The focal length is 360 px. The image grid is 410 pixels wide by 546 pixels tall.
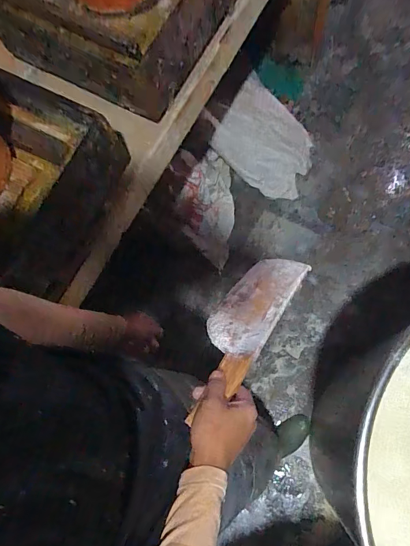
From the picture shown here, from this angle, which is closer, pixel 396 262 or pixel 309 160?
pixel 396 262

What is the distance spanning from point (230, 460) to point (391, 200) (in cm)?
156.5

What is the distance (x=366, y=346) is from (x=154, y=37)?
1157mm

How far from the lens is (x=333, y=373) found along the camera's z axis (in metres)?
1.339

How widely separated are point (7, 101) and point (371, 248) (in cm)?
132.1

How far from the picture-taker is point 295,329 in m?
1.460

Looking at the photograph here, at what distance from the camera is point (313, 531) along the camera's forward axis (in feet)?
3.727

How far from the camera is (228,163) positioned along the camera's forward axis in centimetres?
175.1

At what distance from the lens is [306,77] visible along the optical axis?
189.2 cm

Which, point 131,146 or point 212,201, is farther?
point 212,201

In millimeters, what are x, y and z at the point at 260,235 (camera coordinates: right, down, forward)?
(259, -153, 1683)

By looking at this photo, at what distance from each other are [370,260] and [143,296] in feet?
3.206

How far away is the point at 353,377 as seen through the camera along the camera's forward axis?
130.0 cm

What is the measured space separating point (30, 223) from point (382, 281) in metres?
1.278

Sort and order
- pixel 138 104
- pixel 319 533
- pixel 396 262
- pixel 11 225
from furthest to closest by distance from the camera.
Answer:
pixel 396 262 > pixel 319 533 > pixel 138 104 > pixel 11 225

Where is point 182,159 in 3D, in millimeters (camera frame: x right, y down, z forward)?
(-76, -446, 1658)

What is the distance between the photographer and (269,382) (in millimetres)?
1385

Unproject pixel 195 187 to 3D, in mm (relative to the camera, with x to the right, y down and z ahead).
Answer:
(-26, -337, 1666)

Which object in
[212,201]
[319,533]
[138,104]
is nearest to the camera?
[138,104]

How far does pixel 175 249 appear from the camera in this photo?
163.3 cm

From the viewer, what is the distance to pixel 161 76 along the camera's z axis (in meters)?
0.934

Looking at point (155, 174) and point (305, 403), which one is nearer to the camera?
point (155, 174)

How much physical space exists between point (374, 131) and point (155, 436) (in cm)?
181.2
